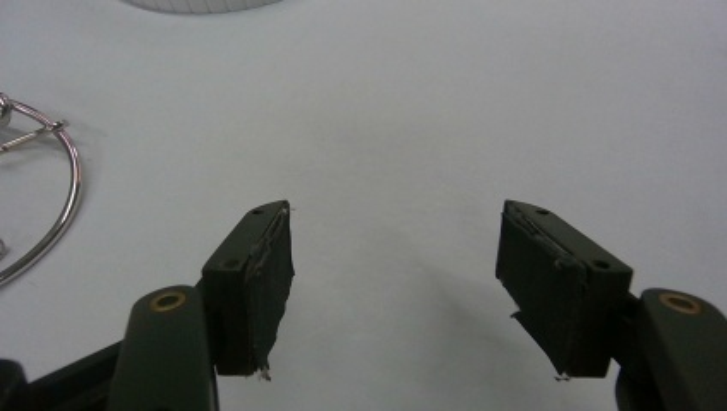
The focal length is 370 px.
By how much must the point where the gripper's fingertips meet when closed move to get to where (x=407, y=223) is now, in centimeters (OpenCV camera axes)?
(0.8, -0.2, 2.6)

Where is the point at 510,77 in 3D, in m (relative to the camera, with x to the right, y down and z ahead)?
(0.071, -0.062, 0.177)

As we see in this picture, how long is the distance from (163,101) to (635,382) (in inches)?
7.58

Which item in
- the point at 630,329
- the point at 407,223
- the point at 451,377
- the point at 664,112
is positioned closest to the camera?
the point at 630,329

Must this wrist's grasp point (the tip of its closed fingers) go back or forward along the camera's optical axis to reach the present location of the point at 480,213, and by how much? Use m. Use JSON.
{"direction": "forward", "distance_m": 0.028}

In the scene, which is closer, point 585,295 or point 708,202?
point 585,295

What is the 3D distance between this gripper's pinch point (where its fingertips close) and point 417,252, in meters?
0.024

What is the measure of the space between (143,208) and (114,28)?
123 mm

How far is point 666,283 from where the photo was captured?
0.126 m

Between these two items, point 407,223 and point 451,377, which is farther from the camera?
point 407,223

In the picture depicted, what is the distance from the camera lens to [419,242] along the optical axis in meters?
0.135

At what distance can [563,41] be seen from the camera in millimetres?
191

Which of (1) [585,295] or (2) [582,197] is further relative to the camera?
(2) [582,197]

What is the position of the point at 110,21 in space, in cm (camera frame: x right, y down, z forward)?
(-13.8, -10.2, 20.2)

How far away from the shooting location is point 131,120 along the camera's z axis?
16.6 centimetres

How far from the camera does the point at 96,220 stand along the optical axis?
140 millimetres

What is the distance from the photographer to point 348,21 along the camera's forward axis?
0.658 ft

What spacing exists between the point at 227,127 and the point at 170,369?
0.130 m

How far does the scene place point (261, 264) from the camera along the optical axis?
0.074 metres

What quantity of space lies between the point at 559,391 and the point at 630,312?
56 mm

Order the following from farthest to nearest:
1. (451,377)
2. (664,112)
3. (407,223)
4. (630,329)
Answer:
(664,112) → (407,223) → (451,377) → (630,329)

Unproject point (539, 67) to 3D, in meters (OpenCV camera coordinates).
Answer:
(0.087, -0.068, 0.181)

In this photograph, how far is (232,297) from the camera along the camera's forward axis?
0.219 feet

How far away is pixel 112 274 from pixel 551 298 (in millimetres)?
137

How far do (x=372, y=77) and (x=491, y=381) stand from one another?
0.448 ft

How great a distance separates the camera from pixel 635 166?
0.495 feet

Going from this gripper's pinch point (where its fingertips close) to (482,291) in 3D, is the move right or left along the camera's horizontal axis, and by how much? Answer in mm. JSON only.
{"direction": "right", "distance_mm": 32}
